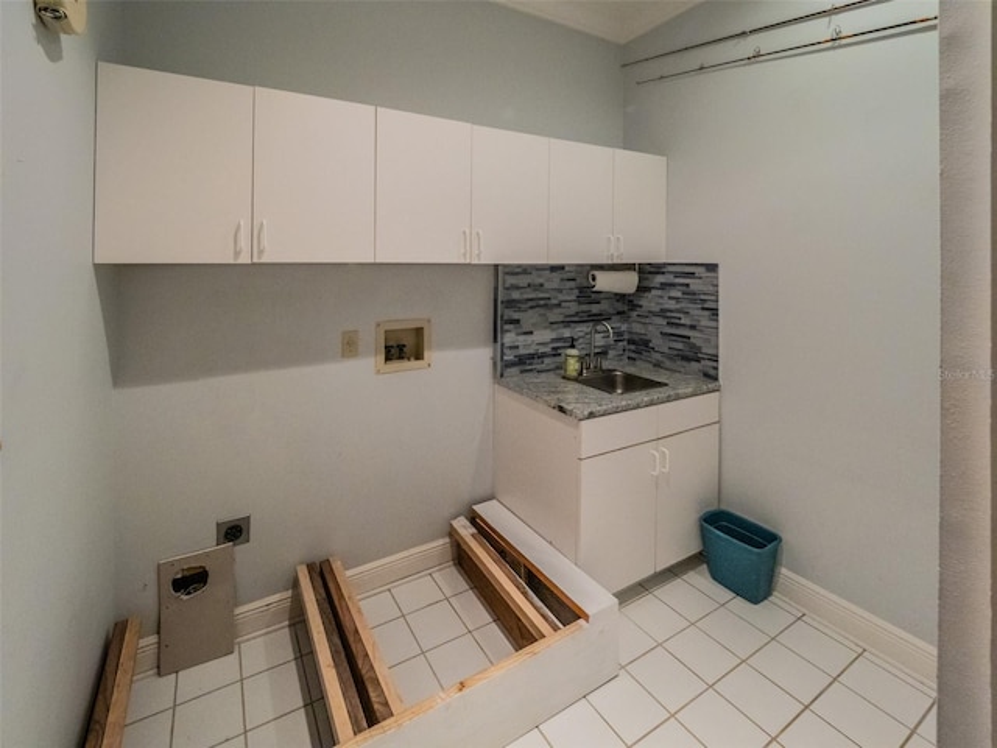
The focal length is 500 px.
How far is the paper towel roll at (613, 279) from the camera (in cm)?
261.5
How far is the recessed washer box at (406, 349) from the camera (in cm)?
231.1
